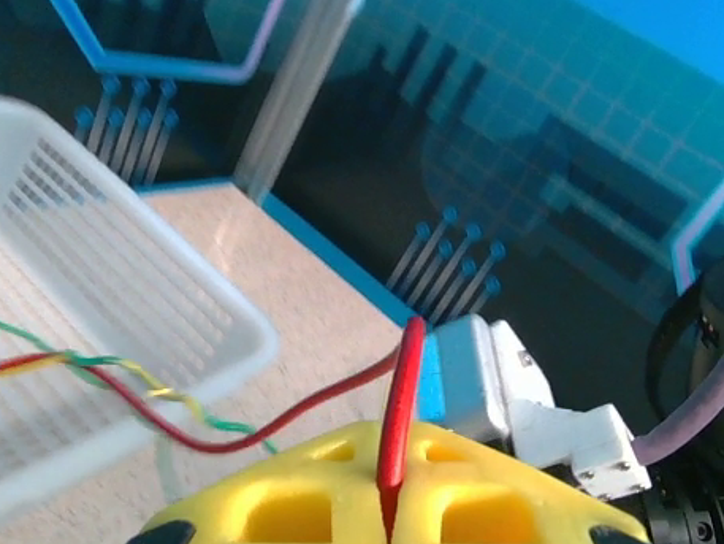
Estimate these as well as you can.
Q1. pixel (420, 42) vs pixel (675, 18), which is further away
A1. pixel (420, 42)

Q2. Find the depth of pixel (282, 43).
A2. around 0.762 metres

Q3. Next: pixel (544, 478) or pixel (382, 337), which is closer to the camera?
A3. pixel (544, 478)

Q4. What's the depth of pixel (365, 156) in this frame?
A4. around 0.798 metres

